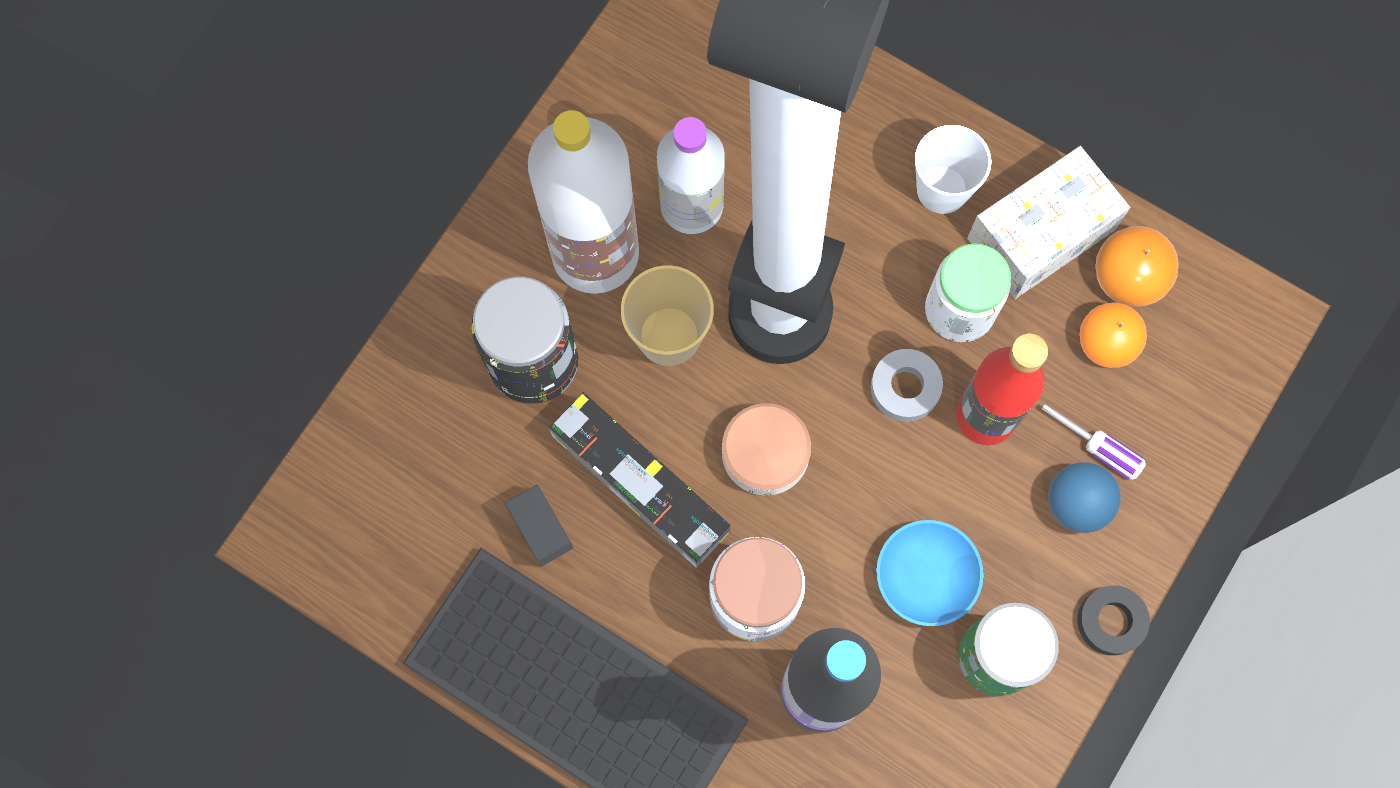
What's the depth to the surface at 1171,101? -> roughly 272 centimeters
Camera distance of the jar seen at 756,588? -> roughly 152 centimeters
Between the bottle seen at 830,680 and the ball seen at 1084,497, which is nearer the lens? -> the bottle
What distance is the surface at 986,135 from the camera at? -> roughly 173 centimeters
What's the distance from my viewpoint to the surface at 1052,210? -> roughly 164 centimeters
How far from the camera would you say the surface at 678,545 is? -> roughly 159 centimeters
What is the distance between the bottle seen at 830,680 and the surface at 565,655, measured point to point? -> roughly 34 centimeters
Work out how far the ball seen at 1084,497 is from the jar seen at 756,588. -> roughly 32 centimeters
